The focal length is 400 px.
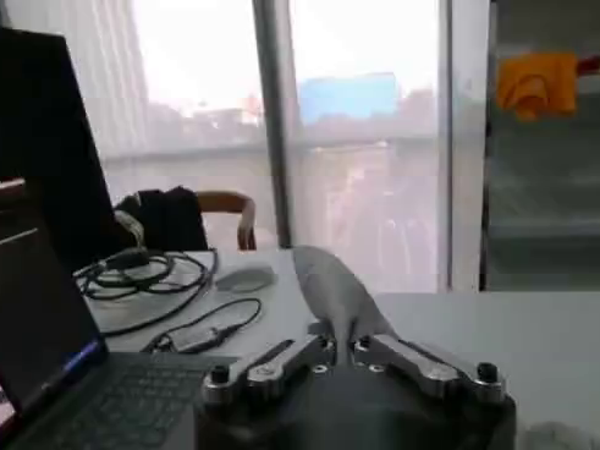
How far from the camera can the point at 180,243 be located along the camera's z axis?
5.407 feet

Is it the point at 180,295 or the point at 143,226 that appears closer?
the point at 180,295

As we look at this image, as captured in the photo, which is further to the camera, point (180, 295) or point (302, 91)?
point (302, 91)

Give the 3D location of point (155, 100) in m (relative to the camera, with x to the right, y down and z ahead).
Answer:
(-0.657, -0.568, 1.876)

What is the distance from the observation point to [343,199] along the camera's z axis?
5.811ft

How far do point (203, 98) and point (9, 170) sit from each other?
141.2 cm

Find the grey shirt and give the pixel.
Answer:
[336,295]

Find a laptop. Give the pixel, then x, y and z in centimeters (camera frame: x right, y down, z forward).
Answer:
(10, 318), at (-28.5, 9.2, 40.5)

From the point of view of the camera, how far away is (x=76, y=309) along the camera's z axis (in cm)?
47.2

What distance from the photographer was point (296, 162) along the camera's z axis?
5.844 ft

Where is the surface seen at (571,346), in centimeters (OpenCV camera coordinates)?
(31.2, 14.0, 44.5)

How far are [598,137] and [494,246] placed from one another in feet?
1.610

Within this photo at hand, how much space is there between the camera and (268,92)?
1.717m

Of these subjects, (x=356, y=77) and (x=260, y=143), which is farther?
(x=260, y=143)

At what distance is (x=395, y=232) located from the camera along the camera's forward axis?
174.9 centimetres

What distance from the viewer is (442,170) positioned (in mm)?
1580

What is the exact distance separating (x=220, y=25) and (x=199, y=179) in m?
0.675

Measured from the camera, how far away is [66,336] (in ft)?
1.497

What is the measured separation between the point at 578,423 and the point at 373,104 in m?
1.450
